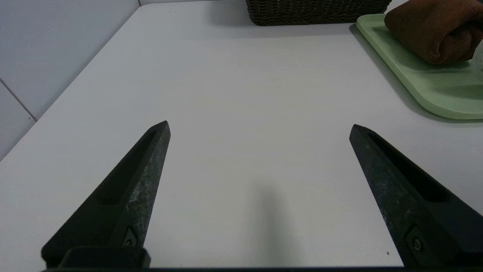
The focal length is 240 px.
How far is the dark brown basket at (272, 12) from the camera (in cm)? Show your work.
Actual size: about 22.6 cm
Edges: (249, 12), (381, 12)
Apparent size = 381 - 249 = 132 px
Depth = focal length * actual size / apparent size = 240 * 22.6 / 132 = 41.1 cm
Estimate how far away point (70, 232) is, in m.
0.06
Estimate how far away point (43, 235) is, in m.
0.19
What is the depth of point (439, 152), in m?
0.22
